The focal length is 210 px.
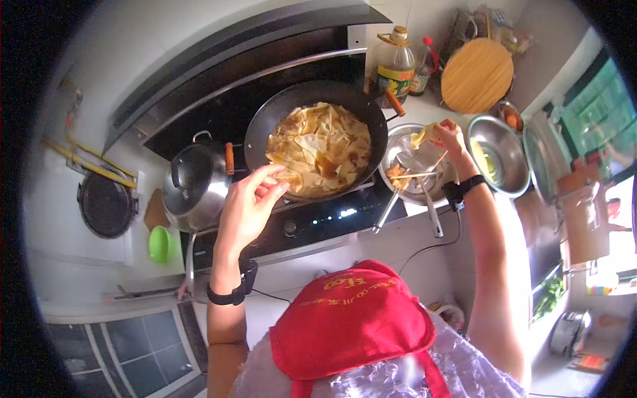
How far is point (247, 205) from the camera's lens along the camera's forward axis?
0.859 ft

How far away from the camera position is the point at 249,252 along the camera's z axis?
25.34 inches

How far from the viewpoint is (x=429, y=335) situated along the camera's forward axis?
202 millimetres

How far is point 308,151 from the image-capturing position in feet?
1.979

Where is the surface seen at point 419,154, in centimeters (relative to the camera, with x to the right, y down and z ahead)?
(29.4, -18.7, 66.0)

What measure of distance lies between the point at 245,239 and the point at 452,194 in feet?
1.400

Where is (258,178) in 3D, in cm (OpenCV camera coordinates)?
(-11.3, -4.3, 28.1)

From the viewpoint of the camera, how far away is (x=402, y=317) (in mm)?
239

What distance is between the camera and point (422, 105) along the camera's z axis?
839mm

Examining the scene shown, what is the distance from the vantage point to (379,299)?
30.0 cm

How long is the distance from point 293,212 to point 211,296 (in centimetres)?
42.0

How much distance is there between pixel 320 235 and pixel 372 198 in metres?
0.212

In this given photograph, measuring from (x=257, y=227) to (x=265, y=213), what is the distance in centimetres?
2.3

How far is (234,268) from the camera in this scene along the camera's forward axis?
0.892 ft

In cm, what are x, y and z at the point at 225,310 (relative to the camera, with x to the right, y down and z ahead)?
(-18.2, 16.8, 27.0)

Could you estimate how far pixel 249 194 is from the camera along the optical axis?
0.875 feet
